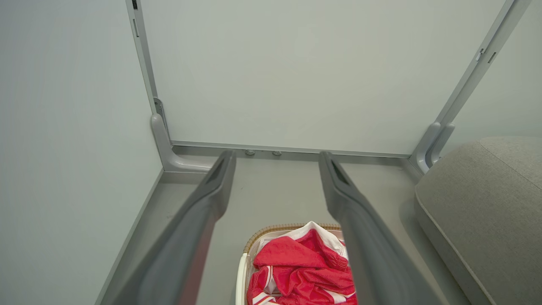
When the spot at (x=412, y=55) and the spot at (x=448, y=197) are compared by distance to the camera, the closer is the spot at (x=448, y=197).
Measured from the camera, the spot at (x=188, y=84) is 59.9 cm away.
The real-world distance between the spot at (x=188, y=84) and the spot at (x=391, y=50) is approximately 59.4 cm.
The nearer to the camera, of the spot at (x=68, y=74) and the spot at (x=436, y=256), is the spot at (x=68, y=74).
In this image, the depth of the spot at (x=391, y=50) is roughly 58.5 cm.
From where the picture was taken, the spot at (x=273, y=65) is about 58.5 cm away.
